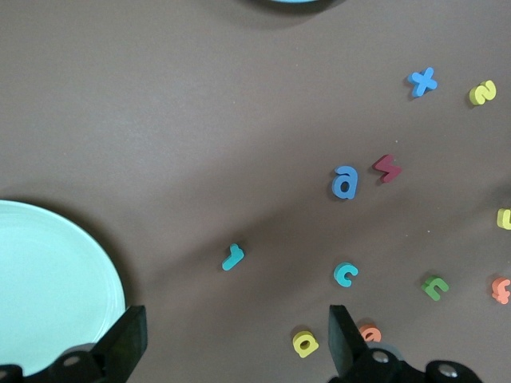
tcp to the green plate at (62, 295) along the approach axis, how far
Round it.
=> 0.12 m forward.
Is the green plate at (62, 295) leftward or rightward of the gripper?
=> Left.
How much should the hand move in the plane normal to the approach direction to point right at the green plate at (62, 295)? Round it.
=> 0.17 m left; 0.04 m down.
